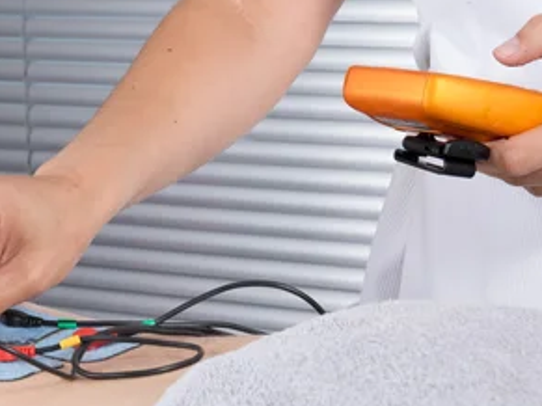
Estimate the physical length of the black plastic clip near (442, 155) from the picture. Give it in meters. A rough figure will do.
Looks like 0.06 meters.

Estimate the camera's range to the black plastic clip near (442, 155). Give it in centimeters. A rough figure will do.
It's 143 centimeters away.

